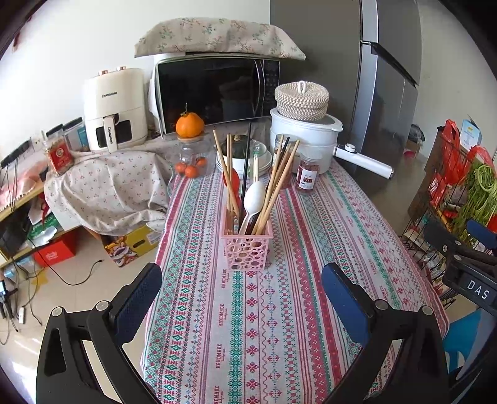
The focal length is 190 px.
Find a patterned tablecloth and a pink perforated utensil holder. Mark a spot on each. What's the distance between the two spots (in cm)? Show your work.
Patterned tablecloth: at (280, 311), depth ≈ 27.7 cm
Pink perforated utensil holder: at (247, 249), depth ≈ 29.7 cm
Offset across the image ≈ 11.7 cm
Depth offset = 29.7 - 27.7 = 2.0 cm
Total distance = √(offset across the image² + depth offset²) = √(11.7² + 2.0²) = 11.9 cm
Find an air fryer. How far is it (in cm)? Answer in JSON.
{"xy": [113, 109], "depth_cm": 43.9}
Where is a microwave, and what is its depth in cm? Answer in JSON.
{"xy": [214, 93], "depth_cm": 54.6}
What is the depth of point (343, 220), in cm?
43.8
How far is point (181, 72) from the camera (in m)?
0.44
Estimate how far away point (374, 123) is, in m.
0.56
